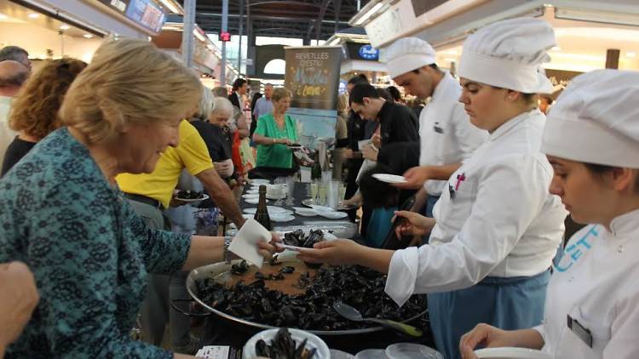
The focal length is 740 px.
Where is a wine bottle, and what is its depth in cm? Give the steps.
Location: (262, 210)
Endpoints: (261, 185), (267, 229)
Size in pixels = sqrt((267 - 261)^2 + (229 - 185)^2) = 44 px
Real size: about 21.3 cm
Depth = focal length * real size / size in pixels = 740 * 21.3 / 44 = 358.2 cm
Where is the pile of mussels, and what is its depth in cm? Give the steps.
Location: (312, 299)
Endpoints: (203, 299), (424, 299)
Size in pixels = 424 - 203 = 221 px
Real size: about 70.6 cm
Depth = focal length * real size / size in pixels = 740 * 70.6 / 221 = 236.4 cm
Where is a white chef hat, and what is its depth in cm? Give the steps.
Location: (509, 55)
Endpoints: (459, 61), (555, 44)
Size in pixels = sqrt((555 - 459)^2 + (61 - 44)^2) = 97 px
Real size: about 29.1 cm
Depth = focal length * real size / size in pixels = 740 * 29.1 / 97 = 222.0 cm
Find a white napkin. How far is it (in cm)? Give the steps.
Location: (250, 242)
Endpoints: (246, 260), (254, 219)
Size in pixels = sqrt((254 - 246)^2 + (260 - 219)^2) = 42 px
Real size: about 13.1 cm
Depth = focal length * real size / size in pixels = 740 * 13.1 / 42 = 230.8 cm
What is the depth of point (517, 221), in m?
2.078
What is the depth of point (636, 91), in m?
1.678
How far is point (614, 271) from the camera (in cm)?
172.7
